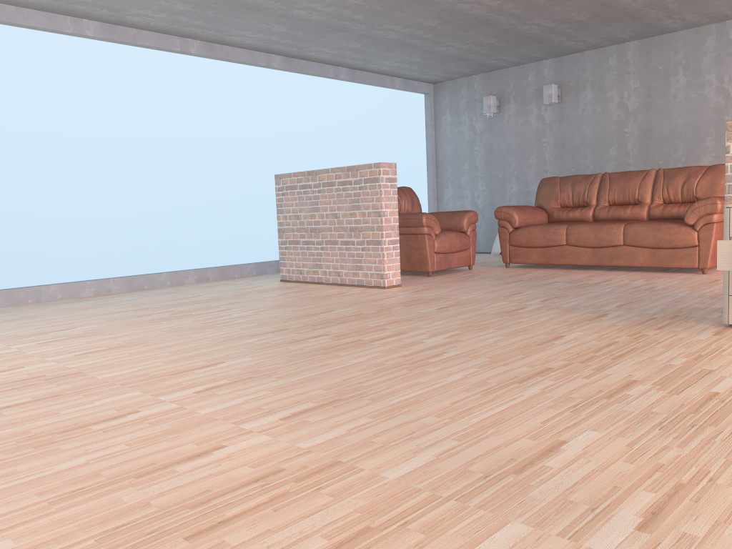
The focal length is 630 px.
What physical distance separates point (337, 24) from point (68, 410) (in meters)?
4.93

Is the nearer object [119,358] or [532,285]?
[119,358]

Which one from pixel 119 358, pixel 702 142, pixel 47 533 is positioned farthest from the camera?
pixel 702 142

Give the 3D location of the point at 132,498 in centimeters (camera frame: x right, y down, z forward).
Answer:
(-55, 53, 150)

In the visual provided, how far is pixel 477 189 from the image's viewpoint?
8.92m

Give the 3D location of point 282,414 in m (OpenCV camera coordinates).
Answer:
(-0.28, 0.46, 2.09)

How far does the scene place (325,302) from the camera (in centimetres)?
471

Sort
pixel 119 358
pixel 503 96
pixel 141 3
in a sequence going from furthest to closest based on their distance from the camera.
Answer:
1. pixel 503 96
2. pixel 141 3
3. pixel 119 358

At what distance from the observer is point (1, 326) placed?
166 inches

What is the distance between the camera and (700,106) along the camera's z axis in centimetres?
685

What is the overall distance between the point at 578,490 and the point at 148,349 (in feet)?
7.87

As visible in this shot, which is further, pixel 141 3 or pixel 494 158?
pixel 494 158

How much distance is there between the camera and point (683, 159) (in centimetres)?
702

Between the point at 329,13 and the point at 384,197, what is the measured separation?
1.87 meters

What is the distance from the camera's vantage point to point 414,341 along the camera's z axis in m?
3.16

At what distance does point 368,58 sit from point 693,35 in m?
3.57

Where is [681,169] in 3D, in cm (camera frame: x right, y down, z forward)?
(308, -102, 619)

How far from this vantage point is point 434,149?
9338 millimetres

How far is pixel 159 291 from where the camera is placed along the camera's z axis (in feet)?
19.4

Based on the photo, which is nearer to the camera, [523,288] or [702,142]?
[523,288]

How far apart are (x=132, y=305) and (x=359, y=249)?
1910 millimetres

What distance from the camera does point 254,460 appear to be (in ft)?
5.59

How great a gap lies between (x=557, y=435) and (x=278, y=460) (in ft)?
2.56
